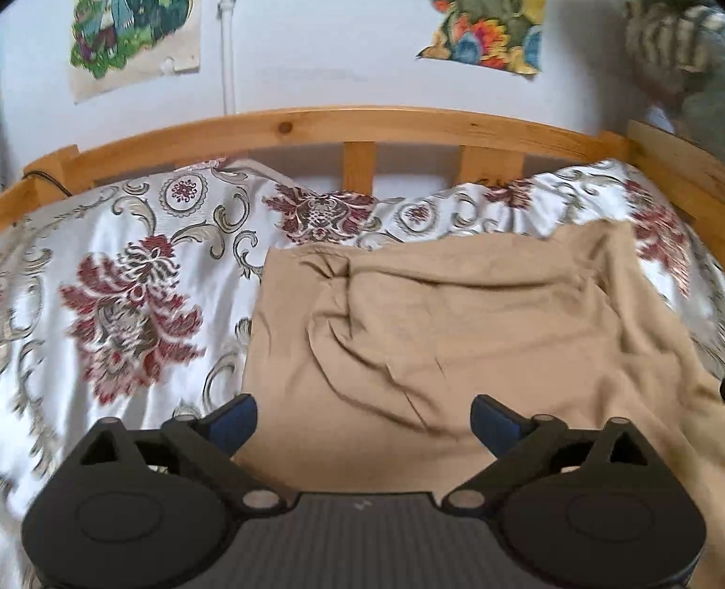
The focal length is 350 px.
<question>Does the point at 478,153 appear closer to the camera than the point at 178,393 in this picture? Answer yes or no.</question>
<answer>no</answer>
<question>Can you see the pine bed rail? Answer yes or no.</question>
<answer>yes</answer>
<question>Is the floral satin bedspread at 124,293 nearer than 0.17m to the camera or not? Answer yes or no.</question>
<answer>no</answer>
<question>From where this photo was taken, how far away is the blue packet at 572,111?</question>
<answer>The camera can't see the blue packet from here.</answer>
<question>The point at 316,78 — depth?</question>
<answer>0.480m</answer>
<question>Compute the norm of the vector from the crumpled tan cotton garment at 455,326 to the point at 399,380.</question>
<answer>0.073m</answer>
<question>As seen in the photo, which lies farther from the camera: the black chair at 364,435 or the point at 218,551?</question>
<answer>There isn't a black chair in this view.</answer>
